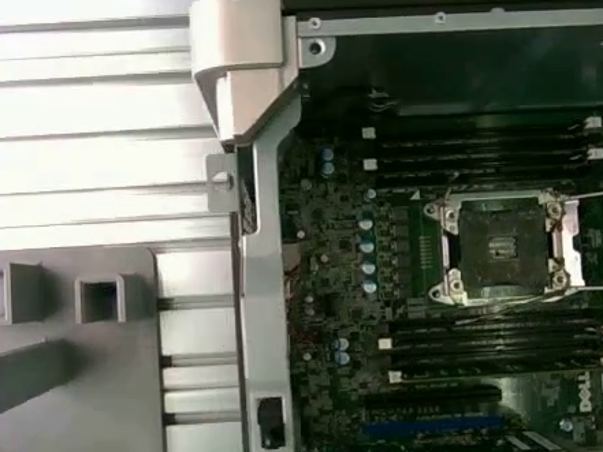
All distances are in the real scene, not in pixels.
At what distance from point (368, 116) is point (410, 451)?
21.0cm

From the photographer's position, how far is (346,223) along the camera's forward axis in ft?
1.186

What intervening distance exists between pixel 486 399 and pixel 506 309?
2.42 inches

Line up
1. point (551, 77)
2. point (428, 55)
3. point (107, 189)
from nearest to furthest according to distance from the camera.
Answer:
point (428, 55) < point (551, 77) < point (107, 189)

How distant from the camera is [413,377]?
35.0 centimetres

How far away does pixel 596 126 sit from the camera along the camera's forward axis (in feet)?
1.172

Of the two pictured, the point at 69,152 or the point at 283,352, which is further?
the point at 69,152

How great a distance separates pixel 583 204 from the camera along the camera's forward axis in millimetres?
370

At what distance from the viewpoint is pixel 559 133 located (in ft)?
1.216

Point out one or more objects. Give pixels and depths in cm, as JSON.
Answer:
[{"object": "socket", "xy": [495, 246], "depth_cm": 36.2}]

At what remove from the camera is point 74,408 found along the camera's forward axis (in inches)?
13.98

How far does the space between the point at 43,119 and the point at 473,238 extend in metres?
0.307

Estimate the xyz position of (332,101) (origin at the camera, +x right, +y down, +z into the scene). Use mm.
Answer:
(18, -73, 326)

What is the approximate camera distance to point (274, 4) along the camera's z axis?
8.53 inches

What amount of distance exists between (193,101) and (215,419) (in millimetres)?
223

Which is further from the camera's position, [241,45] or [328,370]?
[328,370]

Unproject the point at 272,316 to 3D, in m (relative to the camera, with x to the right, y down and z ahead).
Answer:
(-0.011, 0.034, 0.205)

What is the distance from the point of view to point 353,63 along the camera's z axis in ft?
0.842
